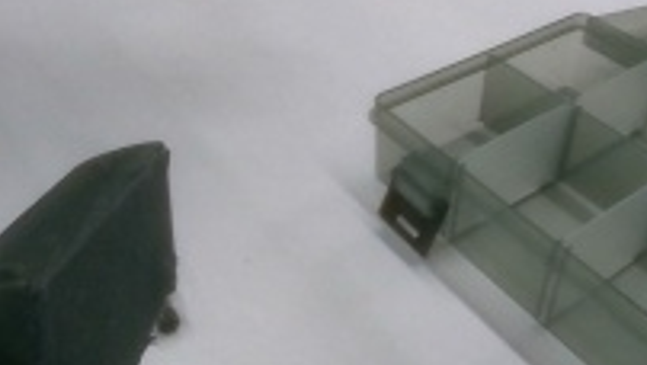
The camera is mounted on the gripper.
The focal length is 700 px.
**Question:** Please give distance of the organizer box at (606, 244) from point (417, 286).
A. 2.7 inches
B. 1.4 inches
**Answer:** A

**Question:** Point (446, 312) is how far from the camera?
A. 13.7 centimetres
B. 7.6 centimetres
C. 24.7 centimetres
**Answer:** C

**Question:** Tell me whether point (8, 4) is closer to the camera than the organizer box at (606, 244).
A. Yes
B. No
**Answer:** B

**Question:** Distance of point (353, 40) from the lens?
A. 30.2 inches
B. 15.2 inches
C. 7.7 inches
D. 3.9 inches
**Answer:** B

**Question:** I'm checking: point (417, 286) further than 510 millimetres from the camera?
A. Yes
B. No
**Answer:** B

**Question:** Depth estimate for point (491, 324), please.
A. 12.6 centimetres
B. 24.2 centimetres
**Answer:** B

